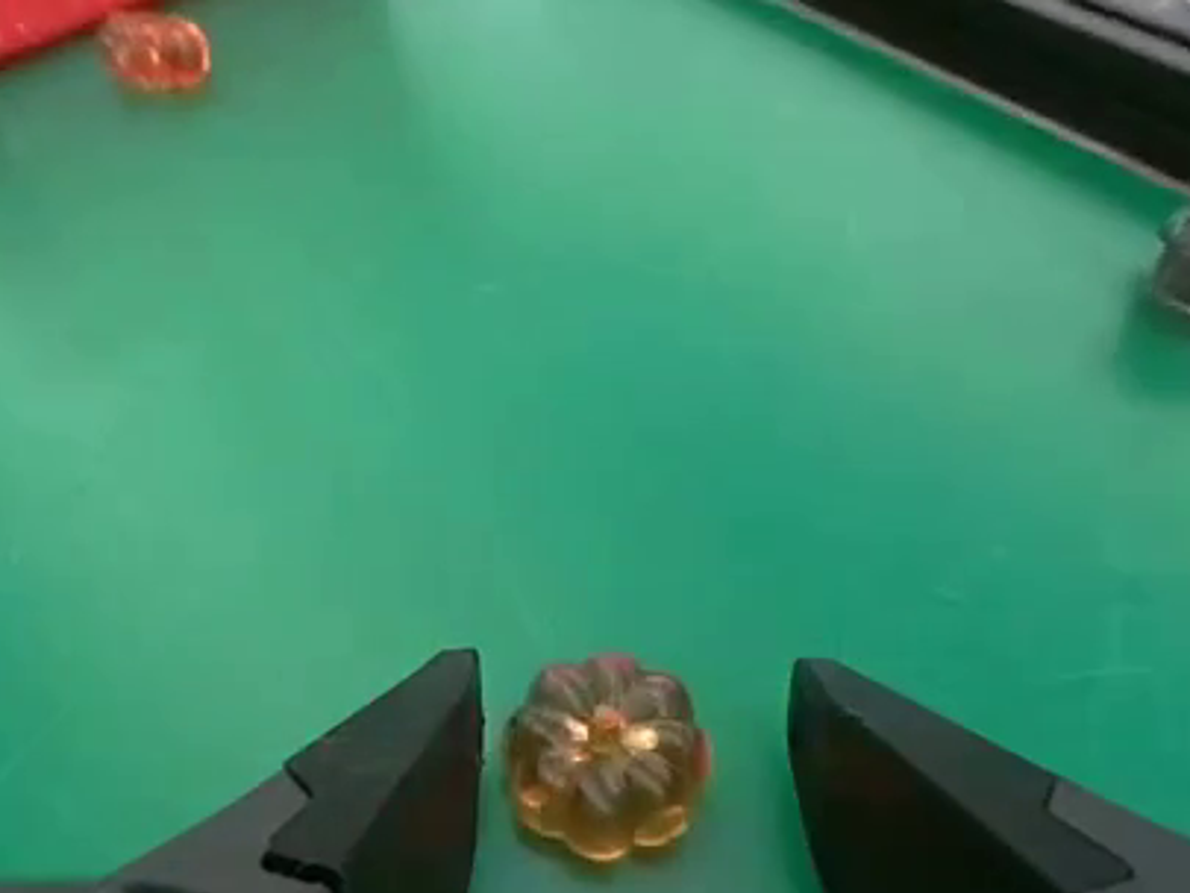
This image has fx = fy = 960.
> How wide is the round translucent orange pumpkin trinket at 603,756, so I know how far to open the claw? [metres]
Looks like 0.023 m.
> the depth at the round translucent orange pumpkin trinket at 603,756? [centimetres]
Looks like 10.3 cm.
